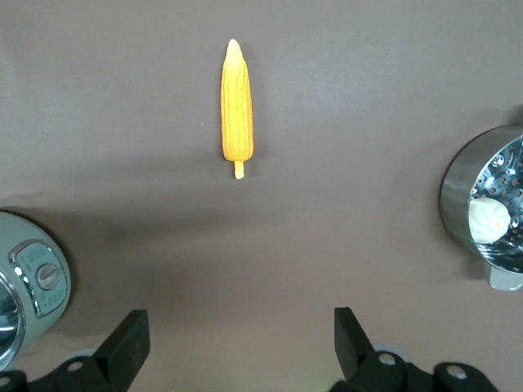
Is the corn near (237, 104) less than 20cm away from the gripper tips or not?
No.
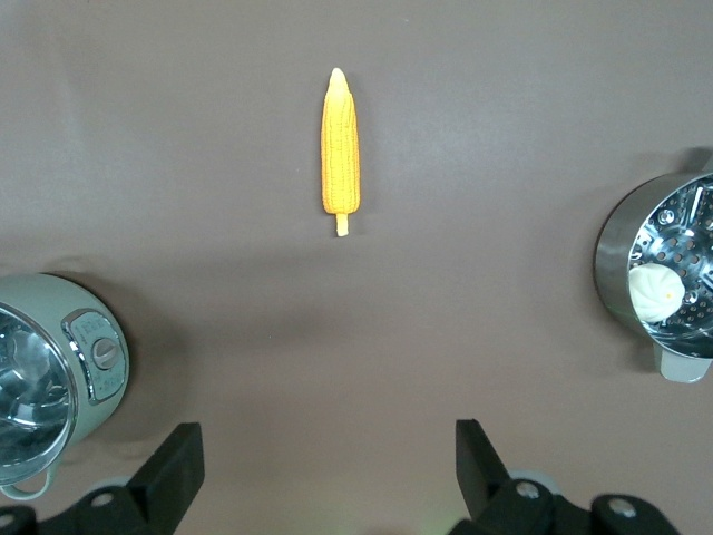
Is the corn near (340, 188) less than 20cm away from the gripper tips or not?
No.
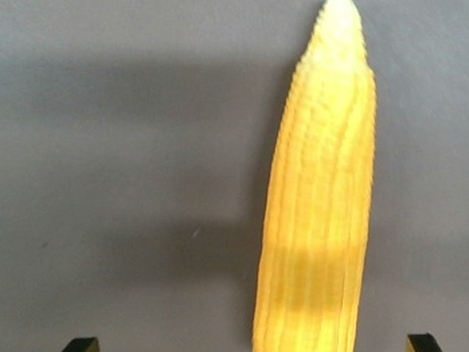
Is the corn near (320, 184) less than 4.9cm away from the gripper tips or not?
No.
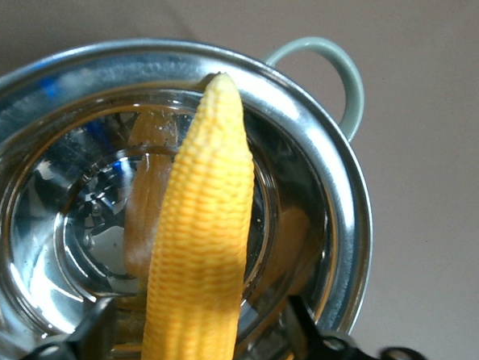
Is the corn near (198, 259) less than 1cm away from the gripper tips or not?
No.
